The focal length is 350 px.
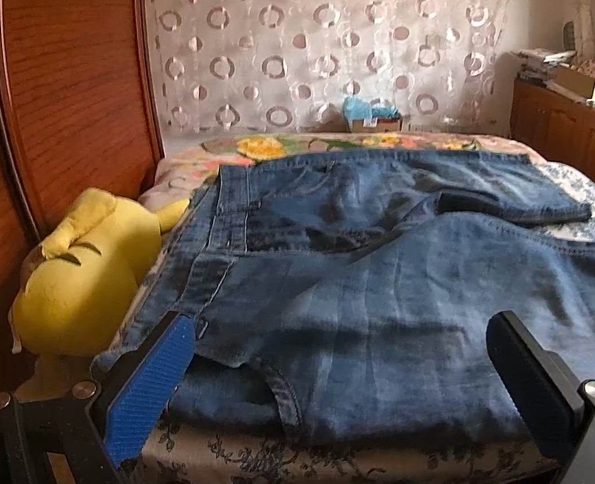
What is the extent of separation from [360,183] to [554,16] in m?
2.338

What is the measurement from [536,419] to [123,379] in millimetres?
104

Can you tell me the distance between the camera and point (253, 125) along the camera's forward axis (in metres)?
2.067

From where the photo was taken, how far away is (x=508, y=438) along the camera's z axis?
0.160 m

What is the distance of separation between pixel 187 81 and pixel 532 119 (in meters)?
2.117

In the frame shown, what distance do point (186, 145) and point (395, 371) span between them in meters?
2.193

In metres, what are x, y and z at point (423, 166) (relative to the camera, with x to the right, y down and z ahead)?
(0.192, -0.115, 0.507)

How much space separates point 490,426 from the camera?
0.533ft

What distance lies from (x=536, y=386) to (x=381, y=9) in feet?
6.992

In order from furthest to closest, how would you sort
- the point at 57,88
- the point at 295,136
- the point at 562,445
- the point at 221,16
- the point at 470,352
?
the point at 221,16 → the point at 295,136 → the point at 57,88 → the point at 470,352 → the point at 562,445

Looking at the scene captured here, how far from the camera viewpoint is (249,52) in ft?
5.982

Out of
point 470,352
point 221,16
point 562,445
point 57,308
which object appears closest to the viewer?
point 562,445

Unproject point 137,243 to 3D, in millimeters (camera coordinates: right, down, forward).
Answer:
(-298, 7, 611)

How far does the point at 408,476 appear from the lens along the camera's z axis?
0.174 metres

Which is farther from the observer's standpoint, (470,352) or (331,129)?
(331,129)

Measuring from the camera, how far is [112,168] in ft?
3.096

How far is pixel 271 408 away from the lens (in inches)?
7.91

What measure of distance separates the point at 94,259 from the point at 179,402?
15.13 inches

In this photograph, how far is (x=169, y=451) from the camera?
7.62 inches

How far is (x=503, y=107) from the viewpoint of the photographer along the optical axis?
6.176 ft

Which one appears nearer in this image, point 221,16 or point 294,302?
point 294,302

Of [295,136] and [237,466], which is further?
[295,136]

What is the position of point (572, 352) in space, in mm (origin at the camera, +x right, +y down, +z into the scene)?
(213, 93, 207)
